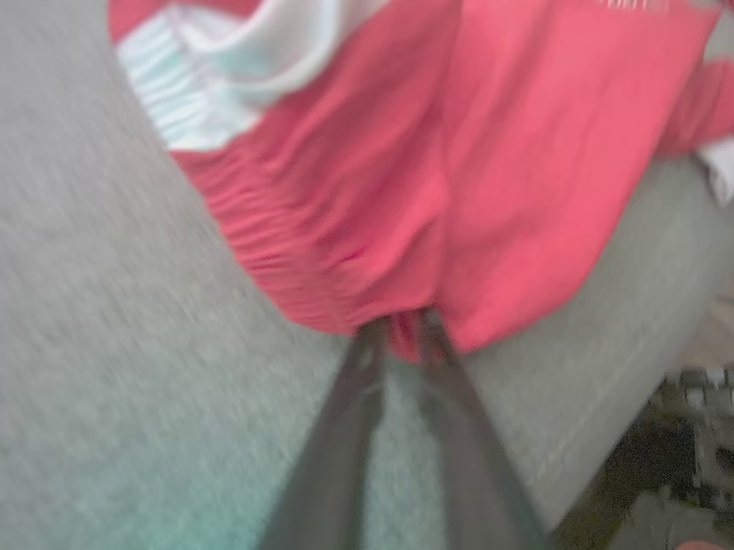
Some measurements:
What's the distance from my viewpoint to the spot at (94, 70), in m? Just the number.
0.140

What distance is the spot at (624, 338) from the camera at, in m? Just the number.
0.133

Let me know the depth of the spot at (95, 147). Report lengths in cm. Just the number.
12.6

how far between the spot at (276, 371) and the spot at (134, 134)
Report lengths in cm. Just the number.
9.2

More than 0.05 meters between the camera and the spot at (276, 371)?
yes

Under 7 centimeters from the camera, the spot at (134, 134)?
no

